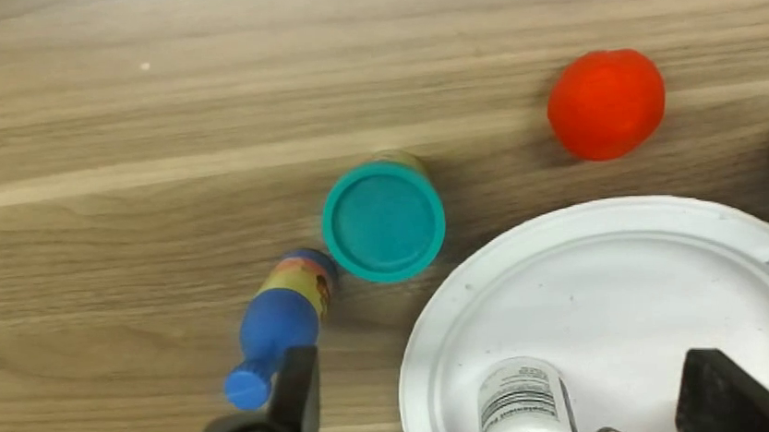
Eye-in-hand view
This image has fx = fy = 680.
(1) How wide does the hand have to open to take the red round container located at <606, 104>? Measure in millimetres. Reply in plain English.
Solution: Around 44 mm across.
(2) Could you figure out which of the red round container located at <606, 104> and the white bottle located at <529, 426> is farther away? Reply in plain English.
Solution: The white bottle, by depth.
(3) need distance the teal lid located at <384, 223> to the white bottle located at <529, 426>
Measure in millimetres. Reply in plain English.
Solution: roughly 111 mm
